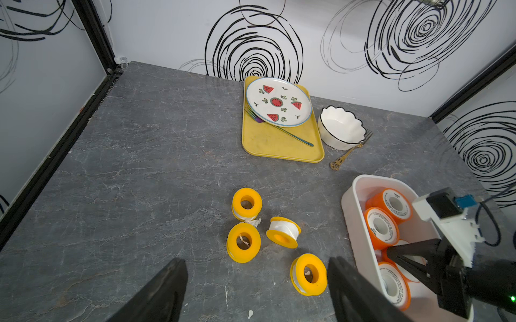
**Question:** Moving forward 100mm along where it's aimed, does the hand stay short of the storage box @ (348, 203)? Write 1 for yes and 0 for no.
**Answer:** 1

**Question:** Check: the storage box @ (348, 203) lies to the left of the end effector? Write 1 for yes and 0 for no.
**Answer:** 0

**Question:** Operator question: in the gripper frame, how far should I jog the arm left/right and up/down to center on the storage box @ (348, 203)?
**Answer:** right by 196mm and down by 156mm

